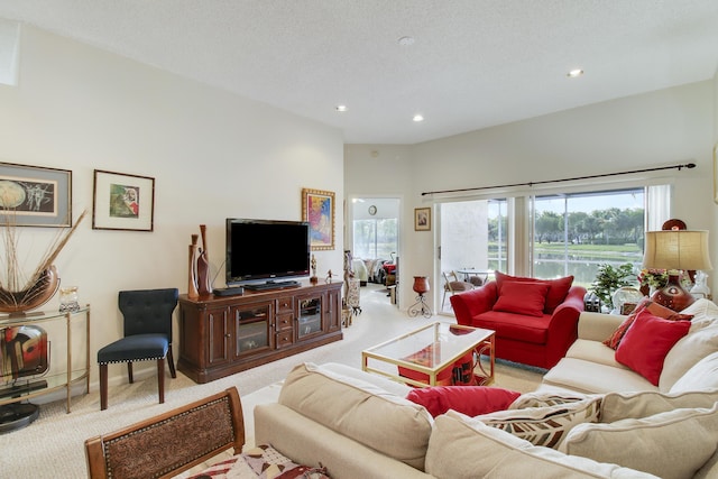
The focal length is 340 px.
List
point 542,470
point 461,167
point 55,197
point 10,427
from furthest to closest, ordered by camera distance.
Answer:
point 461,167, point 55,197, point 10,427, point 542,470

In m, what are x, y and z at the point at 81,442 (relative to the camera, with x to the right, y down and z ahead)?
(-1.79, 1.31, 2.18)

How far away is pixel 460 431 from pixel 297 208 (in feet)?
12.9

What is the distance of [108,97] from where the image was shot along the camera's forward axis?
3.01 m

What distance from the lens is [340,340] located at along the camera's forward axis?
4375mm

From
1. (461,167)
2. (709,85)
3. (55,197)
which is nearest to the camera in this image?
(55,197)

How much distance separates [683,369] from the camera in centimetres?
172

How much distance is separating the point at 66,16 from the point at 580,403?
390cm

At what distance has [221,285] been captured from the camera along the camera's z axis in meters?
3.80

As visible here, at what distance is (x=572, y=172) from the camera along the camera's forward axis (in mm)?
4355

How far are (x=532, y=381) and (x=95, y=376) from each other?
390 centimetres

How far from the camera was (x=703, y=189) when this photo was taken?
3574 millimetres

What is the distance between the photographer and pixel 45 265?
8.46 feet

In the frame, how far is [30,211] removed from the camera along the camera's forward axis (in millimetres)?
2637

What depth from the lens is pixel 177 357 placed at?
342cm

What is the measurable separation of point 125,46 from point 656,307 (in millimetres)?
4704

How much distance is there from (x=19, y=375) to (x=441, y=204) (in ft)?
17.3

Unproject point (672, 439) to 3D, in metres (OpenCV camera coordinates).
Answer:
(0.80, 0.51, 0.86)

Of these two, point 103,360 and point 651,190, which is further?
point 651,190

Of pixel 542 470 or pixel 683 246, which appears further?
pixel 683 246

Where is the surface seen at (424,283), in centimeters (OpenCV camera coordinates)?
(105, 70, 541)

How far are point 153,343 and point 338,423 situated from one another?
2.29 meters

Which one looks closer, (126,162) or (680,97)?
(126,162)
